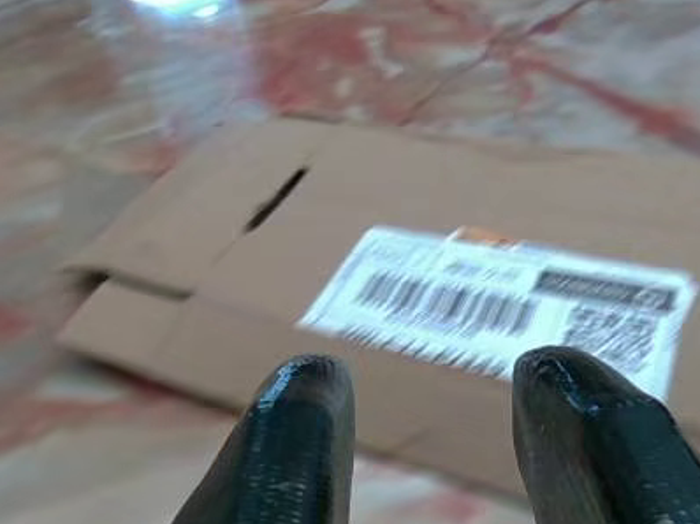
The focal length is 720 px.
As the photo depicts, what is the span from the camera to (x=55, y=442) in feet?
0.644

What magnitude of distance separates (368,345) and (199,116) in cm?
20.4

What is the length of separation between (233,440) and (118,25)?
487mm

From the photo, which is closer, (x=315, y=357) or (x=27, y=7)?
(x=315, y=357)

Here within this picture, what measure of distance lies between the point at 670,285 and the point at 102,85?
0.336 meters

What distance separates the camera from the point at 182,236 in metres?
0.255

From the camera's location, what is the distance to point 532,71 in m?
0.340

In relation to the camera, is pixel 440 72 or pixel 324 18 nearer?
pixel 440 72

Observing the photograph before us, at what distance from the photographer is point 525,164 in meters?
0.252

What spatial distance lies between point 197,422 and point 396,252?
0.079 m

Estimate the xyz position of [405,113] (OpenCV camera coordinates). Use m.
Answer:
(0.025, -0.066, 0.324)

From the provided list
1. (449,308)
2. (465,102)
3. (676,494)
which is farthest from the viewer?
(465,102)

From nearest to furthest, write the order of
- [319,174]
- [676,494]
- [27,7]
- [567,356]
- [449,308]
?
[676,494] < [567,356] < [449,308] < [319,174] < [27,7]

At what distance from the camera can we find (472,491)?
0.522 ft

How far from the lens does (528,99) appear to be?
1.044 ft

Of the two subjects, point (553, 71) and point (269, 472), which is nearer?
point (269, 472)

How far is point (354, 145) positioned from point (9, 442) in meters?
0.159

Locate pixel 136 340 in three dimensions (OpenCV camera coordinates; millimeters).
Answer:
(-65, 24, 219)

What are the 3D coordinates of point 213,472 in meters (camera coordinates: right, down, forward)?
(-0.014, 0.021, 0.072)

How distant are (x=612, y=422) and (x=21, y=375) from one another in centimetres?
19.9

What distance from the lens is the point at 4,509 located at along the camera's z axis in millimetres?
180

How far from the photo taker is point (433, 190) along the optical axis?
248 millimetres

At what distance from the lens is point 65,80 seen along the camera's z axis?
17.05 inches
